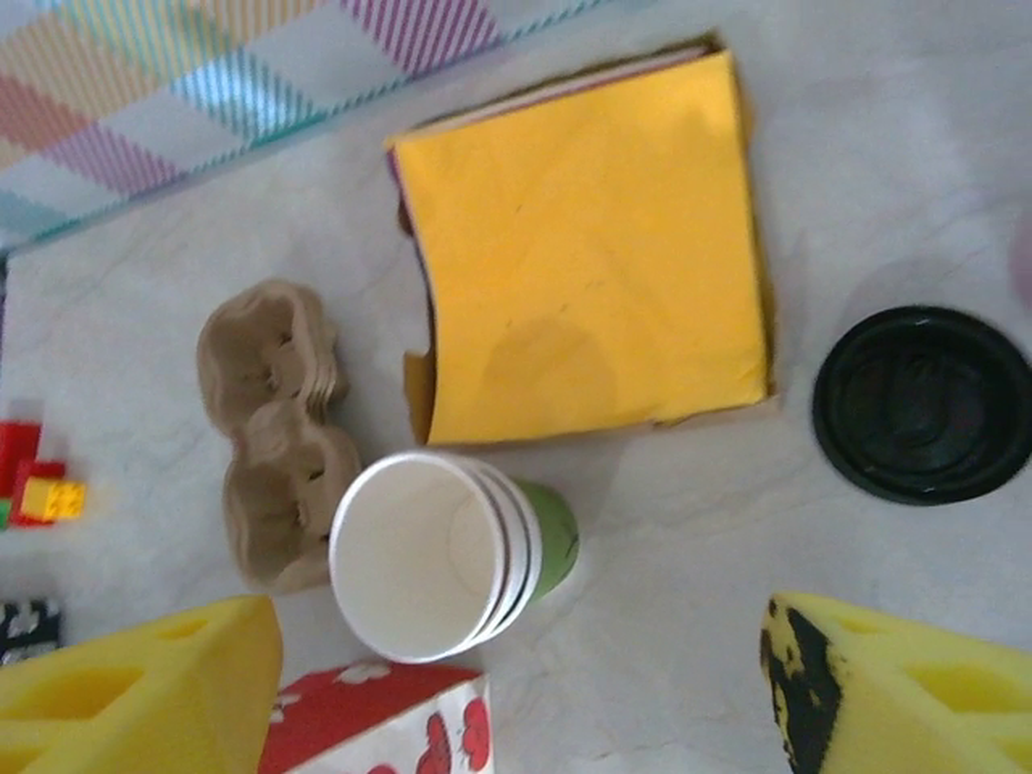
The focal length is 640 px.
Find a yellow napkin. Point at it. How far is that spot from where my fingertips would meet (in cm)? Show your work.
Where the fingertips would meet: pixel (518, 628), depth ~ 9.3 cm
Yellow napkin: pixel (582, 218), depth ~ 37.6 cm
Ahead = object depth - fingertip depth = 37.6 - 9.3 = 28.3 cm
Right of the fingertips ~ 4.3 cm
Down from the fingertips ~ -13.6 cm
Straight-line distance = sqrt(ahead**2 + right**2 + down**2) = sqrt(28.3**2 + 4.3**2 + (-13.6)**2) = 31.7 cm
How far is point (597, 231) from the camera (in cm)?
37.2
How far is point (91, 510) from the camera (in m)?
0.593
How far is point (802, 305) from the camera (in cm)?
35.3
